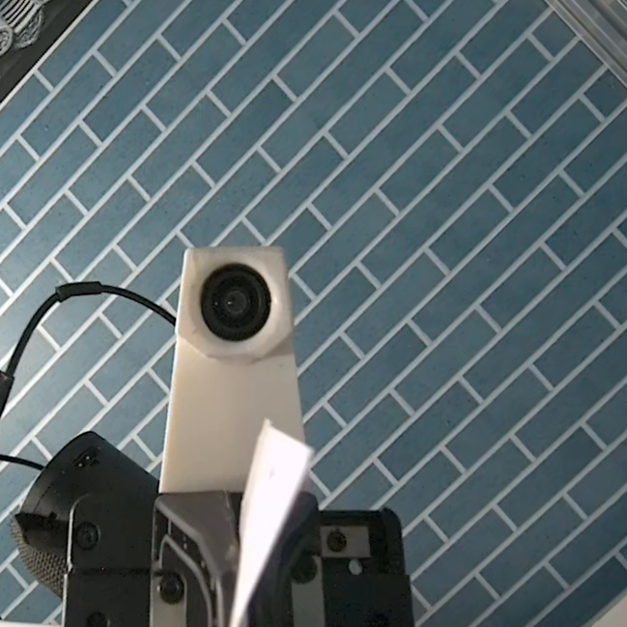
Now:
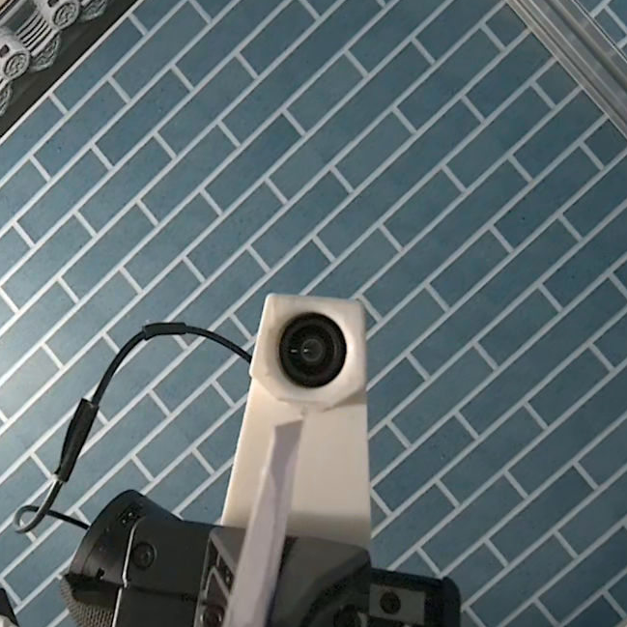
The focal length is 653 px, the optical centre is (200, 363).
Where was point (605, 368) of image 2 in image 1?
[611, 326]
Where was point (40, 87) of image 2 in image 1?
[24, 64]
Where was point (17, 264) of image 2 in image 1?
[10, 246]
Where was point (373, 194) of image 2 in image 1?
[368, 158]
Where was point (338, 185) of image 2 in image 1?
[332, 150]
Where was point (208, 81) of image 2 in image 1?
[195, 50]
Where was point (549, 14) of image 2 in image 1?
out of view
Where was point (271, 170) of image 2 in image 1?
[264, 138]
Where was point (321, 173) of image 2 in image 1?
[314, 139]
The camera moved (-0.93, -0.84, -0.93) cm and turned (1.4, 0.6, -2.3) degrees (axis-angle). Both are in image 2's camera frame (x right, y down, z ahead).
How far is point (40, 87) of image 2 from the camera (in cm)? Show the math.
Match in image 1: (24, 64)
Lens distortion: small, but non-square pixels can throw off triangulation
Estimated depth ≈ 75.6 cm
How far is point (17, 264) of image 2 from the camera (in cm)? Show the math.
Match in image 1: (10, 246)
Lens distortion: small, but non-square pixels can throw off triangulation
Estimated depth ≈ 76.2 cm
